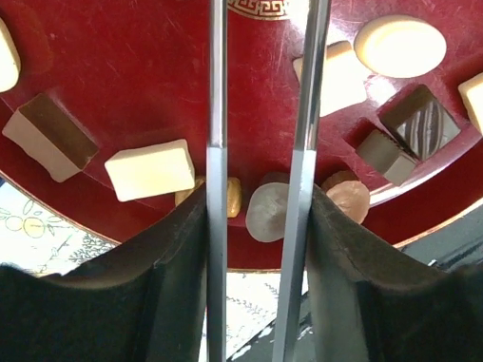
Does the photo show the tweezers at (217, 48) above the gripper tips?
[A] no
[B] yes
B

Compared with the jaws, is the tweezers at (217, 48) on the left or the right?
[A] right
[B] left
B

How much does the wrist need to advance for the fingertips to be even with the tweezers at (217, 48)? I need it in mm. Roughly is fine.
12 mm.

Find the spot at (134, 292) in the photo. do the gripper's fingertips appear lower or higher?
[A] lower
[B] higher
B

